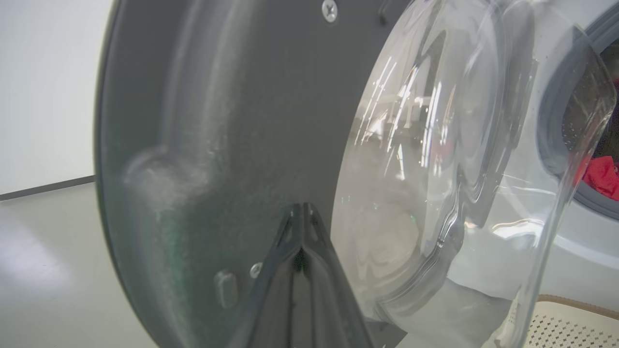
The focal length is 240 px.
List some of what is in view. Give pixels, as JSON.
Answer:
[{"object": "pale wall", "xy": [43, 87]}]

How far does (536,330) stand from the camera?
460mm

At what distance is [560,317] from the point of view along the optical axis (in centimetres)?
42.5

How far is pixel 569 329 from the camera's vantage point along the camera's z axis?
16.69 inches
